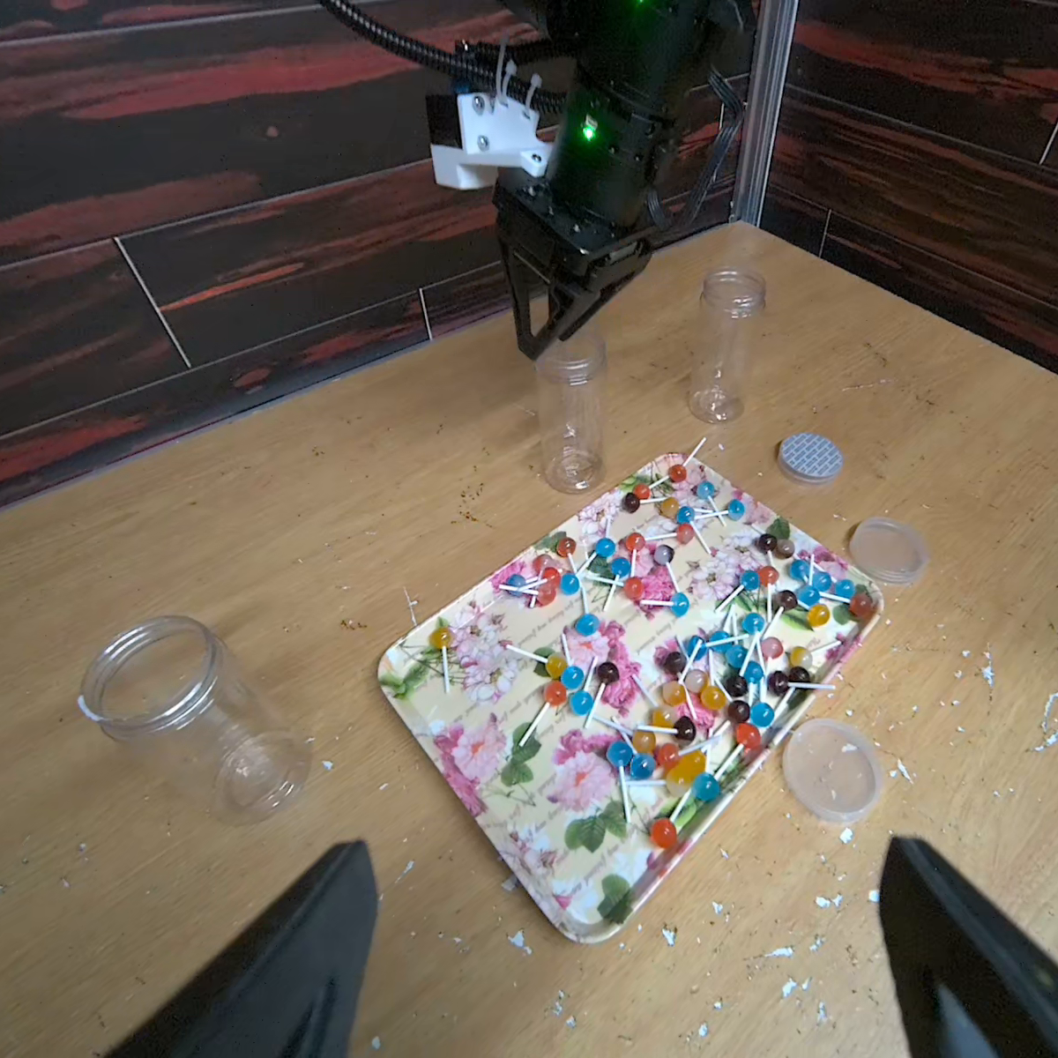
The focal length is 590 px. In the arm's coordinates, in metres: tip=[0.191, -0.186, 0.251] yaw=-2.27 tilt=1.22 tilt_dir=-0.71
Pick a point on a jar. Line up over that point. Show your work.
Jar: pixel (167, 696)
Spot straight below the gripper: (601, 1041)
Error right in the picture ≈ -0.204 m
Error up in the picture ≈ 0.108 m
Picture right, in the arm's axes = (cos(yaw), sin(yaw)) = (cos(-2.27), sin(-2.27)) = (-0.644, -0.765)
Picture up, in the arm's axes = (-sin(yaw), cos(yaw)) = (0.765, -0.644)
Move = error right × picture right + error up × picture up = -0.204 × (-0.644, -0.765) + 0.108 × (0.765, -0.644) = (0.214, 0.087) m
New position = tip + move = (0.191, -0.186) + (0.214, 0.087) = (0.405, -0.099) m
Length of the move = √(0.214² + 0.087²) = 0.231 m
Lined up before the move (within 0.02 m)? 0.231 ≥ 0.02, so no
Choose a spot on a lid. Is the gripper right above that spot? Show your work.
Lid: pixel (832, 769)
Spot straight below the gripper: (601, 1041)
Error right in the picture ≈ 0.135 m
Error up in the picture ≈ 0.119 m
Picture right, in the arm's axes = (cos(yaw), sin(yaw)) = (cos(-2.27), sin(-2.27)) = (-0.644, -0.765)
Picture up, in the arm's axes = (-sin(yaw), cos(yaw)) = (0.765, -0.644)
Move = error right × picture right + error up × picture up = 0.135 × (-0.644, -0.765) + 0.119 × (0.765, -0.644) = (0.004, -0.180) m
New position = tip + move = (0.191, -0.186) + (0.004, -0.180) = (0.195, -0.366) m
Length of the move = √(0.004² + (-0.180)²) = 0.180 m
Lined up (within 0.02 m)? 0.180 ≥ 0.02, so no
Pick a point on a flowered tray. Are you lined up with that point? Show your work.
Flowered tray: pixel (538, 791)
Spot straight below the gripper: (601, 1041)
Error right in the picture ≈ -0.038 m
Error up in the picture ≈ 0.105 m
Picture right, in the arm's axes = (cos(yaw), sin(yaw)) = (cos(-2.27), sin(-2.27)) = (-0.644, -0.765)
Picture up, in the arm's axes = (-sin(yaw), cos(yaw)) = (0.765, -0.644)
Move = error right × picture right + error up × picture up = -0.038 × (-0.644, -0.765) + 0.105 × (0.765, -0.644) = (0.105, -0.039) m
New position = tip + move = (0.191, -0.186) + (0.105, -0.039) = (0.296, -0.225) m
Length of the move = √(0.105² + (-0.039)²) = 0.112 m
Lined up (within 0.02 m)? 0.112 ≥ 0.02, so no
